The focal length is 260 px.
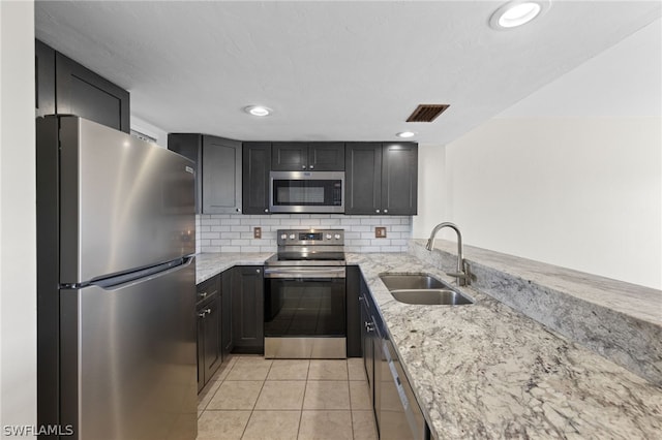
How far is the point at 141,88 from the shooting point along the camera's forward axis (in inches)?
62.8

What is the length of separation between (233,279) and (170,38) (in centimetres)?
194

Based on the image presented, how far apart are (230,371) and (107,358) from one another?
166cm

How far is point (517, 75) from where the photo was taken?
4.63ft

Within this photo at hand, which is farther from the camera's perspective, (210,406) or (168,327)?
(210,406)

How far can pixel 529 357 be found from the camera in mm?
843

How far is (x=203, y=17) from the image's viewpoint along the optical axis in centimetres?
98

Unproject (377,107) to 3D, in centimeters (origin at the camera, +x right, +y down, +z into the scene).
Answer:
(33, -81, 188)

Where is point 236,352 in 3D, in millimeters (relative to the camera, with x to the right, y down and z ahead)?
(-929, 1305, 2553)

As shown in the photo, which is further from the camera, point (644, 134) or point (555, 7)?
point (644, 134)

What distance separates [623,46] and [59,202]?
299 cm

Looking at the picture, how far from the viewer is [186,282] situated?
1347 mm

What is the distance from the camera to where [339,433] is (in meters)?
1.66

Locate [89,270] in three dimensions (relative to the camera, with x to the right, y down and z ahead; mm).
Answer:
(-778, 162, 838)

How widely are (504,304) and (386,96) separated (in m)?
1.39

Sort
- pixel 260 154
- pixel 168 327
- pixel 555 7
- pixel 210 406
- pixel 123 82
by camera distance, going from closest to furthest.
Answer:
pixel 555 7 → pixel 168 327 → pixel 123 82 → pixel 210 406 → pixel 260 154

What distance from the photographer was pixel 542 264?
161cm

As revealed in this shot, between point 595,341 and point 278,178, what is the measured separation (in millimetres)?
2543

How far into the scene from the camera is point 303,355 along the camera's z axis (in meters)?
2.50

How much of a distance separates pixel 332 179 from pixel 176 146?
5.23ft

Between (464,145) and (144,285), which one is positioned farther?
(464,145)

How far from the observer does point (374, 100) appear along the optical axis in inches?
68.8

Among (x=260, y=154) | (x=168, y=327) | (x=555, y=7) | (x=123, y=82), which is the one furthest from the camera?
(x=260, y=154)
